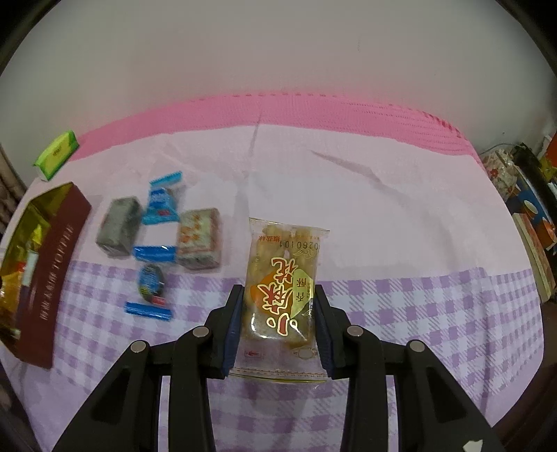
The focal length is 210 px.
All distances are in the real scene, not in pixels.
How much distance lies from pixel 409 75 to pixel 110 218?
1.883 feet

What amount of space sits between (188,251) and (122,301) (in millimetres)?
84

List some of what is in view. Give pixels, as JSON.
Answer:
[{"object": "clear snack packet", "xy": [284, 289]}]

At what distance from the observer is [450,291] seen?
0.151 metres

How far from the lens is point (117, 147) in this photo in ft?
0.961

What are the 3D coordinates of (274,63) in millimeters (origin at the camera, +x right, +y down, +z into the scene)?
(-7, -336, 316)

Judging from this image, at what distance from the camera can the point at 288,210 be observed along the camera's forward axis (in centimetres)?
19.9

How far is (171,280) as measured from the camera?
0.161m

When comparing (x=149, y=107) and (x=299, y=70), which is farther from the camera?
(x=149, y=107)

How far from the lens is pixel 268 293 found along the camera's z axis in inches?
4.13

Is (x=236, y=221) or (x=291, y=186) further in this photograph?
(x=291, y=186)

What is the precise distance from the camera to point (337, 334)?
0.077 meters

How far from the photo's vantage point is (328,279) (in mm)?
162

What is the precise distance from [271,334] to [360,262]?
0.352 ft

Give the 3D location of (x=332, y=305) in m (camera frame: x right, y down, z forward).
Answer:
(0.041, 0.051, 0.151)

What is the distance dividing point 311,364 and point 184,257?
0.114 metres

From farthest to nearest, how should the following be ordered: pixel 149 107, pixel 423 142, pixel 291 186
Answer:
pixel 149 107
pixel 423 142
pixel 291 186

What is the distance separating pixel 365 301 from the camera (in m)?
0.152
